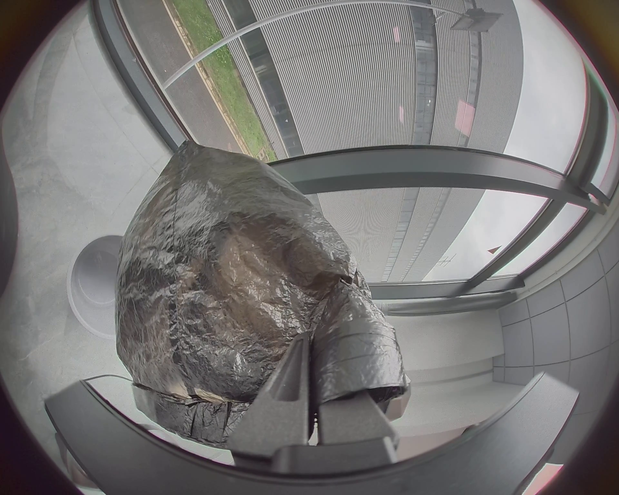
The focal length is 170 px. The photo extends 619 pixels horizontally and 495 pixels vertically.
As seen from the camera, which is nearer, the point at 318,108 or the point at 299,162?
the point at 318,108

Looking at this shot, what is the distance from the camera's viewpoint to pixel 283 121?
0.489 meters

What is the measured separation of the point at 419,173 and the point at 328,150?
0.334m

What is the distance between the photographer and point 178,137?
48.9 cm

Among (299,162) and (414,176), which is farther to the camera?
(299,162)

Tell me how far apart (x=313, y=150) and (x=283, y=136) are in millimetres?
122

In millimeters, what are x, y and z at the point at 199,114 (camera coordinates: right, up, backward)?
(-419, 512, -456)

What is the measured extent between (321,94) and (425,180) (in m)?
0.434

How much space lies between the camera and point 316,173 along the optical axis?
52.7 cm

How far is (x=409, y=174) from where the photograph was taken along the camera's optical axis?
0.456 meters

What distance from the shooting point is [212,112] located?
0.453m

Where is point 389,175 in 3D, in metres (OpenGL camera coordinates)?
(0.253, 0.233, -0.473)

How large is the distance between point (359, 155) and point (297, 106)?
0.881 feet

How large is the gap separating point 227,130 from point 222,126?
2.6 cm

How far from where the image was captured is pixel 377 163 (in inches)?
19.31

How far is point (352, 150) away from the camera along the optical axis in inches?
21.32

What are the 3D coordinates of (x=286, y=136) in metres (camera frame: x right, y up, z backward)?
(-0.086, 0.411, -0.537)

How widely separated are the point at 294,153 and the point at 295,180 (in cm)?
15.6

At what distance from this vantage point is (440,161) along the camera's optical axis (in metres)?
0.436

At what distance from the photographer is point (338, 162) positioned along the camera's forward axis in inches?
20.91
